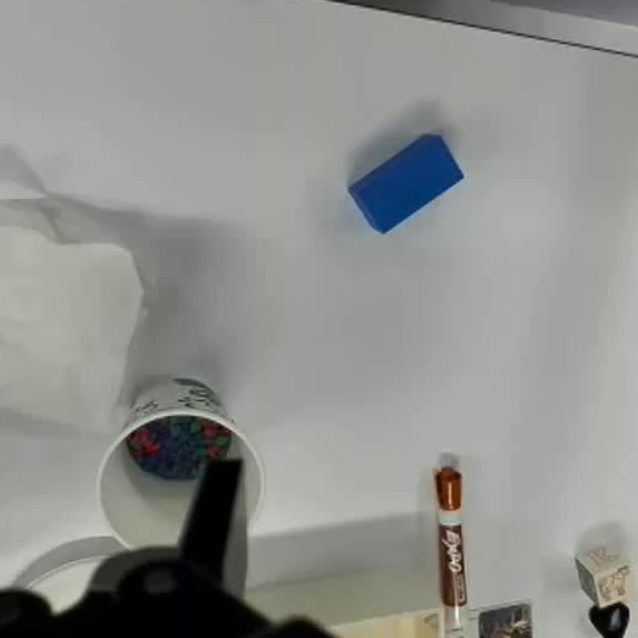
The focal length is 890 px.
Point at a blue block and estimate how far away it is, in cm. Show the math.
Location: (415, 177)
Opposite edges: (363, 212), (449, 152)
Size in pixels = √((449 − 363)² + (212 − 152)²) = 105 px
Actual size ≈ 6.3 cm
Depth = focal length × actual size ÷ size in pixels = 890 × 6.3 ÷ 105 = 53.4 cm
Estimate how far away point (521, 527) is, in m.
0.652
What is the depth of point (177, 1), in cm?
51.2
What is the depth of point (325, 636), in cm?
9.7
